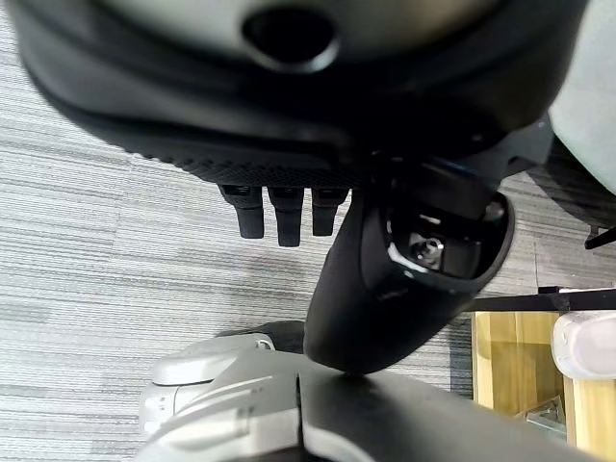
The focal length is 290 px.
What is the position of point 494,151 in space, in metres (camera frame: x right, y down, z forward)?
(0.037, -0.019, 0.061)

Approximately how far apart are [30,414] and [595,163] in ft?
3.67

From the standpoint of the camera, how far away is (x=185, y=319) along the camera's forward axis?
509 millimetres

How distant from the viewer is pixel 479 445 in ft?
0.21

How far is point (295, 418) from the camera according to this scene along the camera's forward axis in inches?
3.03

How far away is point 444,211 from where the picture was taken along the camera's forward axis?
64 millimetres

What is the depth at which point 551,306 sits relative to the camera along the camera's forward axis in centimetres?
36.9

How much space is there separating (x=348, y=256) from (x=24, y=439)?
0.68m

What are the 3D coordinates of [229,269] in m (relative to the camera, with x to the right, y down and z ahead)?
(-0.169, 0.051, 0.533)

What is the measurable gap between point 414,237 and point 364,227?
11mm

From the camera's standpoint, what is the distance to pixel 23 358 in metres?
0.46

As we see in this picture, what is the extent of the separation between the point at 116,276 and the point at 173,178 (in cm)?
19.7

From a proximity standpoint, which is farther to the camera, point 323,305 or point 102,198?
point 102,198

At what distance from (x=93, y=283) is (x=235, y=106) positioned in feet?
1.92

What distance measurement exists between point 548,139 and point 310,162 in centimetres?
5.7

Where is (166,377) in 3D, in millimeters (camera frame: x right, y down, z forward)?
(-116, 101, 218)

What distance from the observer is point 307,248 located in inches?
22.26

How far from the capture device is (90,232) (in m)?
0.50

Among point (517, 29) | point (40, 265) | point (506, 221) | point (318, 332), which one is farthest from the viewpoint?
point (40, 265)

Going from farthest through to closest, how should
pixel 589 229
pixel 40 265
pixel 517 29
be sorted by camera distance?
pixel 589 229
pixel 40 265
pixel 517 29

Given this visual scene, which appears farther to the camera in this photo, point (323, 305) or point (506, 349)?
point (506, 349)

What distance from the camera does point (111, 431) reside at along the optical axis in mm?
467

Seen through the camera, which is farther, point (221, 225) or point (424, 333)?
point (221, 225)
